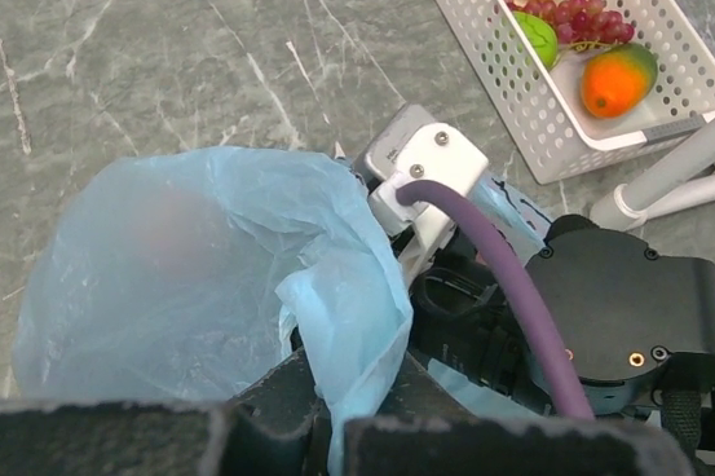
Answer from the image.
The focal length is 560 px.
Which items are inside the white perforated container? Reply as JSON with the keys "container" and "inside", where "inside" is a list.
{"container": "white basket", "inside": ["red grapes", "green fruit", "mango"]}
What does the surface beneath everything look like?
Grey marble with pale veins
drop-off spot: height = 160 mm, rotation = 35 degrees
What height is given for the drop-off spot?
160 mm
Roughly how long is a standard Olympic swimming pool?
50 metres
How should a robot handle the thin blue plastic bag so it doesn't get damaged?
Grip it gently and avoid tearing it
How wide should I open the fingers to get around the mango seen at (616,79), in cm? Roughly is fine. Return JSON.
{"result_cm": 8}
